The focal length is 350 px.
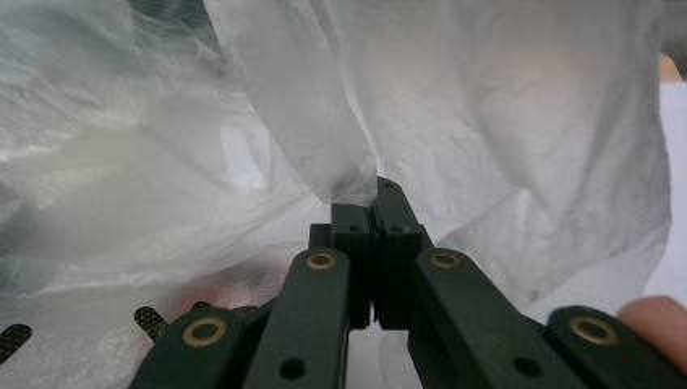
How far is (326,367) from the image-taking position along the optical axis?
0.167 ft

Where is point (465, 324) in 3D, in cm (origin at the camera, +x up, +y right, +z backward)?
(-2.2, 2.0, -5.8)

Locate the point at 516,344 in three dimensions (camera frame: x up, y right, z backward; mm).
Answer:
(-23, 27, -54)

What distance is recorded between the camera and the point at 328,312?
6.3 cm

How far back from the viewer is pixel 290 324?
2.32 inches

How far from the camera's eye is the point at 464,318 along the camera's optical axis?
60 mm

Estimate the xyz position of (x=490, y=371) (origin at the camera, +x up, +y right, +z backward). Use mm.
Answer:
(-24, 20, -48)

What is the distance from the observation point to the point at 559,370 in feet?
0.16

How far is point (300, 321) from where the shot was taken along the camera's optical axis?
6.0 centimetres

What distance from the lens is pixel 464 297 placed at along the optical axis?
65 millimetres

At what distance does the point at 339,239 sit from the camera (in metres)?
0.09

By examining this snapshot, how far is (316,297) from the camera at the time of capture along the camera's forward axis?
6.7 centimetres

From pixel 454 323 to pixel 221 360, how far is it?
3.8cm
